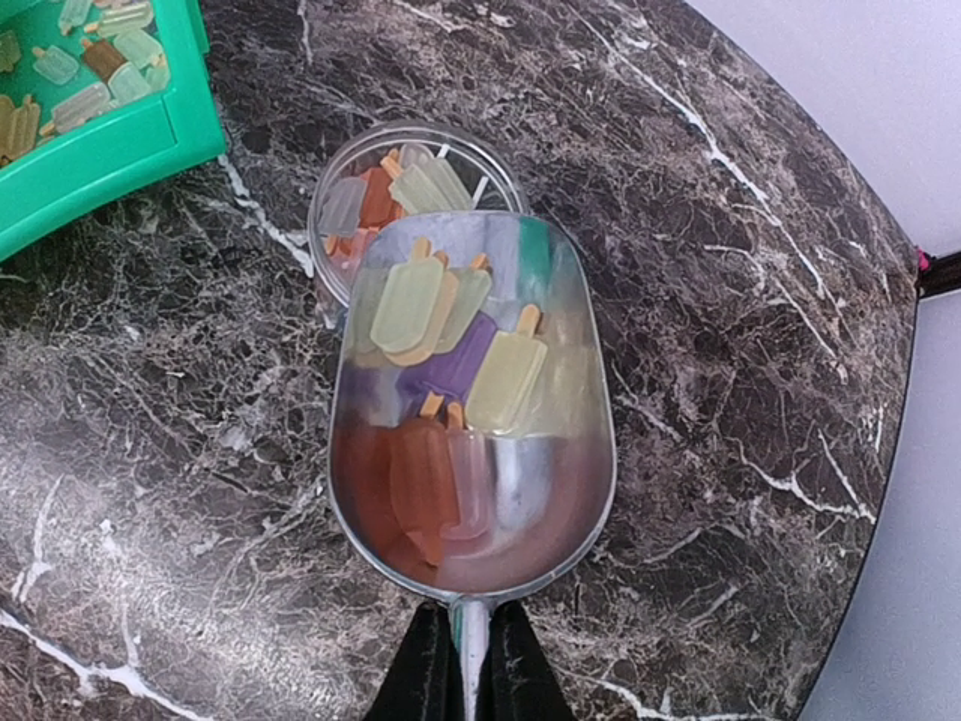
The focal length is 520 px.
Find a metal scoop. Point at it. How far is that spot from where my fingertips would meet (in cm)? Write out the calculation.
Where the fingertips would meet: at (468, 622), depth ≈ 9.4 cm
Metal scoop: at (542, 464), depth ≈ 10.2 cm
Forward = object depth - fingertip depth = 10.2 - 9.4 = 0.8 cm
Right of the fingertips ≈ 1.5 cm
Down from the fingertips ≈ -3.1 cm
Straight-line distance = √(forward² + right² + down²) = √(0.8² + 1.5² + (-3.1)²) = 3.5 cm
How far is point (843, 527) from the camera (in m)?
0.30
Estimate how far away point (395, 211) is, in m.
0.19
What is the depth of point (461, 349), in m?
0.11
